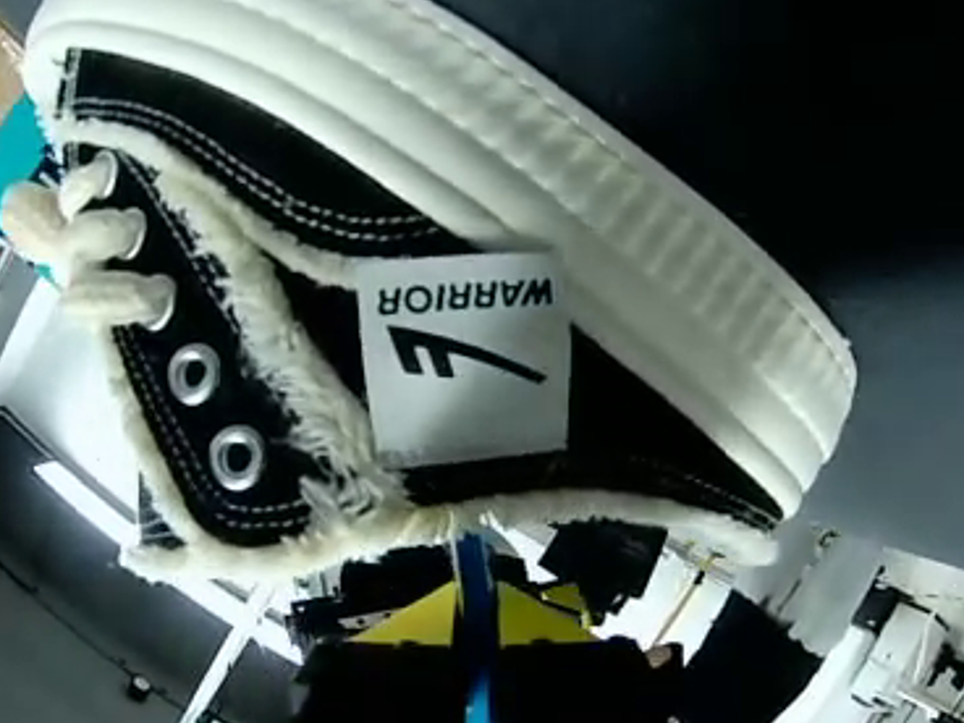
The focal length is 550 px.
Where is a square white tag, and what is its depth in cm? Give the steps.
Position in the image: (464, 333)
Opposite edges: (365, 365), (569, 352)
Size in pixels = sqrt((569 - 365)^2 + (365 - 352)^2) = 204 px
Physical size: about 3.5 cm
Distance from the camera = focal length * physical size / size in pixels = 550 * 3.5 / 204 = 9.4 cm
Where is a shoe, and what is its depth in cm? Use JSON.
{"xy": [278, 127], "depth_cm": 8.8}
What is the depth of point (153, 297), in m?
0.096
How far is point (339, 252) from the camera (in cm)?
9.4
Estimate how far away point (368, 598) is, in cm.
26.5
